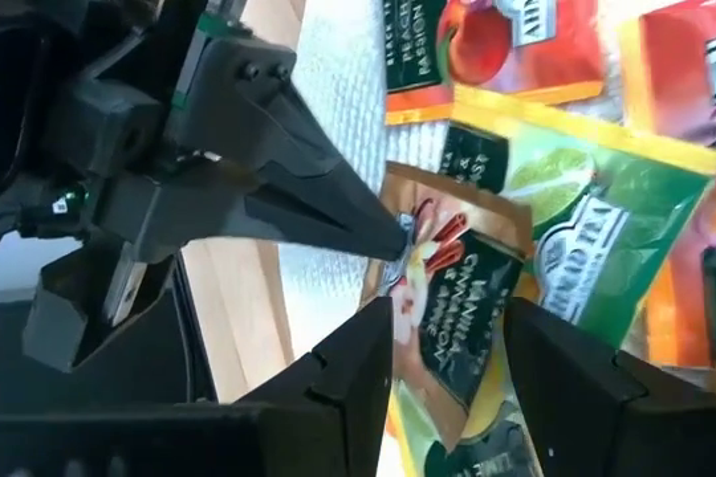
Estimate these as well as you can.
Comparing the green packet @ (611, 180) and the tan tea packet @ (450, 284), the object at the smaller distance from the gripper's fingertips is the tan tea packet.
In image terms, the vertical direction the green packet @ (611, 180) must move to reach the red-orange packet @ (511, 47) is up.
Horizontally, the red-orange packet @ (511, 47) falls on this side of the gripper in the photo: right
